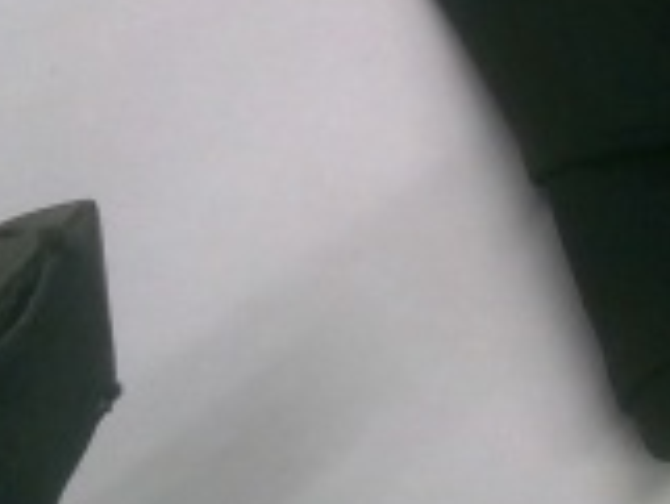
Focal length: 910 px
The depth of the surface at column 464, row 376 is 16.0 cm.
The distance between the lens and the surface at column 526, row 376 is 16.2 cm.
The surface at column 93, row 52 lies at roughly 17.7 cm from the camera.
